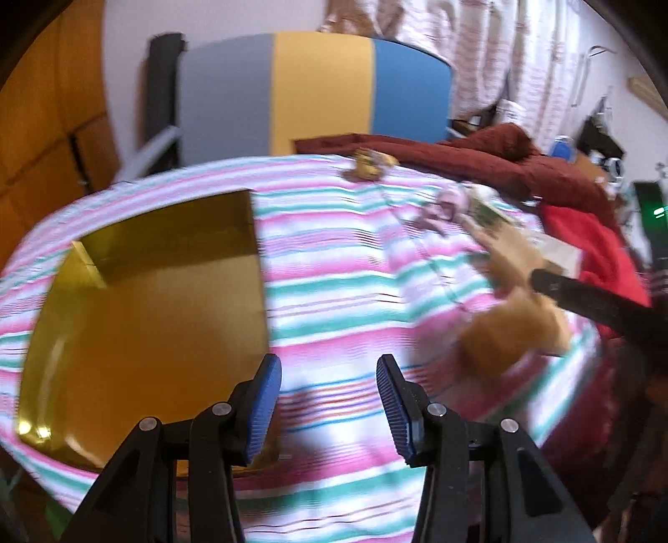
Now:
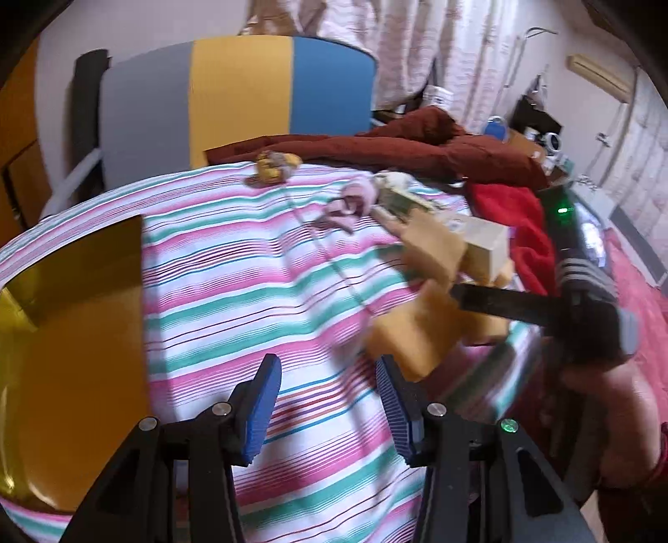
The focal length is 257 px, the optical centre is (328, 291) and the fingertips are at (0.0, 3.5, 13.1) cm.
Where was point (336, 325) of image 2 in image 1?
[434, 317]
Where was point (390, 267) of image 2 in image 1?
[478, 273]
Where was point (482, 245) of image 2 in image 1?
[559, 263]
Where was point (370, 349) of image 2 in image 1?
[464, 342]
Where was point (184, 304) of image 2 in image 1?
[293, 279]
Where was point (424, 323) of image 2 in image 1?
[513, 325]
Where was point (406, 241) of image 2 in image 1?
[493, 250]
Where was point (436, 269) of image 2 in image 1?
[518, 279]
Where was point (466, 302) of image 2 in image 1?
[565, 299]
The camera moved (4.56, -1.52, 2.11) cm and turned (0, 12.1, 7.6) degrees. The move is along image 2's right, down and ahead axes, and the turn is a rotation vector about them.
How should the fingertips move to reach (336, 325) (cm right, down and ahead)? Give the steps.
Same point in image 1: (434, 317)
Lens distortion: too large to triangulate
Depth ≈ 22.4 cm
Right of the camera = (x - centre x) × depth / focal length = (336 - 328) × 22.4 / 257 = 0.7 cm
Down from the camera = (y - centre y) × depth / focal length = (325 - 291) × 22.4 / 257 = 3.0 cm
From the fingertips = (right, down, depth) - fingertips = (0.7, 3.0, 22.4) - (0.0, 3.5, 13.1) = (0.7, -0.5, 9.3) cm
Would the fingertips close on that exact spot? no
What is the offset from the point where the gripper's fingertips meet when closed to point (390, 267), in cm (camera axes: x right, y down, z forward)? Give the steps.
Same point in image 1: (478, 273)
Lens distortion: too large to triangulate
Depth ≈ 28.3 cm
Right of the camera ≈ 7.0 cm
Down from the camera ≈ -2.7 cm
From the fingertips = (right, down, depth) - fingertips = (7.0, -2.7, 28.3) - (0.0, 3.5, 13.1) = (7.0, -6.2, 15.2) cm
Would the fingertips close on that exact spot? no
